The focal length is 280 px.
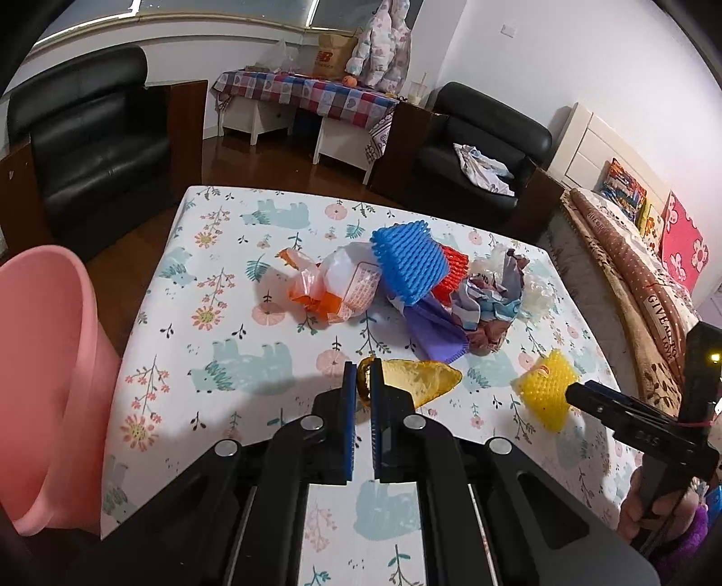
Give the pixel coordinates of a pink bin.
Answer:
(41, 383)

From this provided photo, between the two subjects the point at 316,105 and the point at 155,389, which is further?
the point at 316,105

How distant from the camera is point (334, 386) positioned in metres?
0.169

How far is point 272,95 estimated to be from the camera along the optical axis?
1298 millimetres

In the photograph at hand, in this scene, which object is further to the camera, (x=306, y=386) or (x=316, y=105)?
(x=316, y=105)

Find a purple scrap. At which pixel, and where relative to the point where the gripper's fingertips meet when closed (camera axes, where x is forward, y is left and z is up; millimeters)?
(436, 329), offset (71, -55, 11)

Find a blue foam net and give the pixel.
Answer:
[409,264]

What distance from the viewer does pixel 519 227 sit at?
118.9 centimetres

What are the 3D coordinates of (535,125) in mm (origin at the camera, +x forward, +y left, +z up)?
(1281, -1123, 1117)

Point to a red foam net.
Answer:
(454, 271)

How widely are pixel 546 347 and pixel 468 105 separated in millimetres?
1746

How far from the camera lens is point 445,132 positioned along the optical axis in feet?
4.669

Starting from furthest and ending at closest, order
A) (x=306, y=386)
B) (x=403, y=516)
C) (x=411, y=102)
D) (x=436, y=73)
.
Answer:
(x=436, y=73)
(x=411, y=102)
(x=306, y=386)
(x=403, y=516)

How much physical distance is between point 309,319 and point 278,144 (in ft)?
6.396

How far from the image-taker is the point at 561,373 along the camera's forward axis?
20.9cm

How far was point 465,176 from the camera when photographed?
3.811 feet

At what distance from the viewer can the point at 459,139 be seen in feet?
4.617

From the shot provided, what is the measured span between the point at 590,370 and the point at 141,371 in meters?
0.429

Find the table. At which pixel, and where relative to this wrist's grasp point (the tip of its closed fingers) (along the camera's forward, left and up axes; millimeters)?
(253, 374), offset (26, 66, -13)

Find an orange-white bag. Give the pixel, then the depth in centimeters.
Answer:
(334, 289), 17.5 centimeters

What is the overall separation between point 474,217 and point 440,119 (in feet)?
1.897

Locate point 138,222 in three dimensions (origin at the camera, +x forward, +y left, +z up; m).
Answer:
(0.804, 0.886, 0.294)

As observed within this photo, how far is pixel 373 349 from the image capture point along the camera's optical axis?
195 mm
